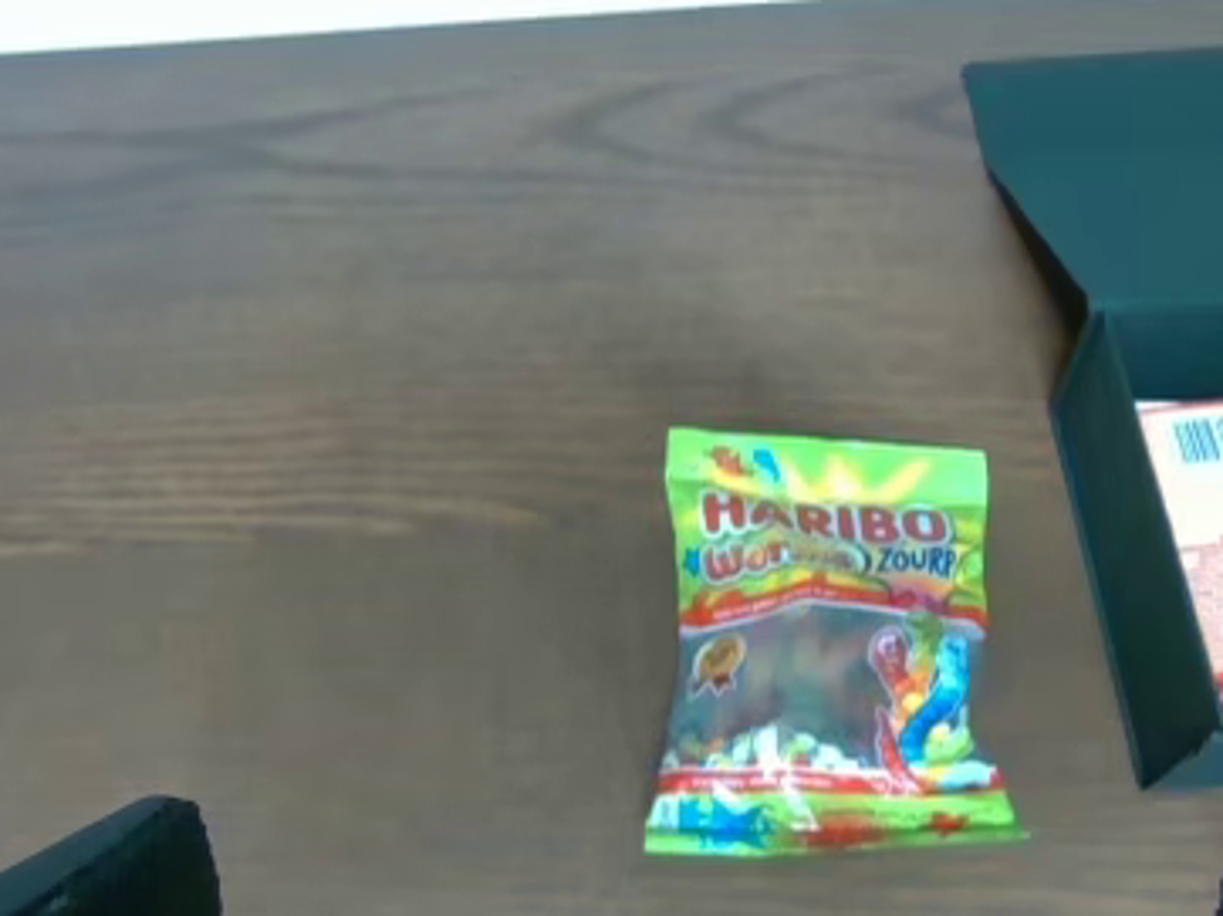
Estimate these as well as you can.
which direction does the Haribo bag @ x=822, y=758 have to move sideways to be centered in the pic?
Left.
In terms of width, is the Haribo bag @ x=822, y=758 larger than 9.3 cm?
Yes.
